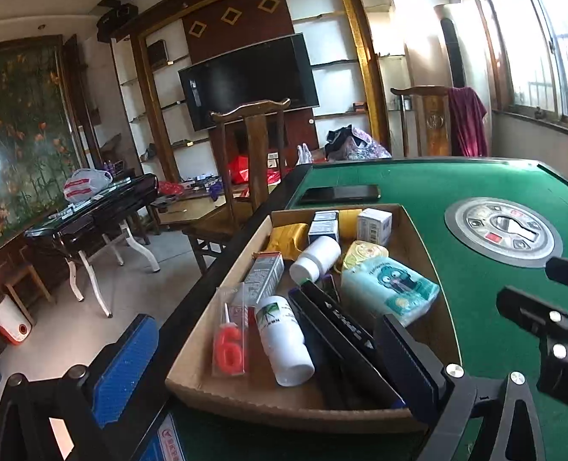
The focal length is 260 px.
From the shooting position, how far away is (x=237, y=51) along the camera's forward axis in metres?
1.89

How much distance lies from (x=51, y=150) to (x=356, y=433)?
3.34 m

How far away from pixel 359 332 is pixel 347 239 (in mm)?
189

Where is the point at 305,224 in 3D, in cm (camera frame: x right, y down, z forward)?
(2.9, -0.8, 35.6)

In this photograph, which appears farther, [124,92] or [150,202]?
[124,92]

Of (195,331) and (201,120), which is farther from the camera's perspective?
(201,120)

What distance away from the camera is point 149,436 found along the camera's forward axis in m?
0.14

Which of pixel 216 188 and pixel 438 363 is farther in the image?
pixel 216 188

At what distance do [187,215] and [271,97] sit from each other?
4.431ft

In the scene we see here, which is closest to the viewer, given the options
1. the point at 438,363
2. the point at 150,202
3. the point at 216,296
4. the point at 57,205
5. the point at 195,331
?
the point at 438,363

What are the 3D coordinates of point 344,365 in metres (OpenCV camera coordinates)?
(0.043, 0.092, 0.158)

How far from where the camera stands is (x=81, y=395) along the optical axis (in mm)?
45

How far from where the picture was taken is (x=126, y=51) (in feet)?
6.68

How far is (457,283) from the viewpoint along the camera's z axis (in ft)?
0.78

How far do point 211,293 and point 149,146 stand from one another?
292.1 centimetres

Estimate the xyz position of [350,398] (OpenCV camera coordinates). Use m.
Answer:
(0.046, 0.111, 0.144)

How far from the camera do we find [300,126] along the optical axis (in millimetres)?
2233

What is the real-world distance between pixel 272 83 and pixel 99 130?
2.37 m

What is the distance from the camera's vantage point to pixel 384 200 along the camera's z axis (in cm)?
46.4

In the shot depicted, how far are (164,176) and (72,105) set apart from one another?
64.15 inches

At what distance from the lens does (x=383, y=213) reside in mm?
307

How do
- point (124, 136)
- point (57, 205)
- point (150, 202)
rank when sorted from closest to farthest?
point (150, 202)
point (57, 205)
point (124, 136)

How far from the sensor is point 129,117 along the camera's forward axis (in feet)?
7.78
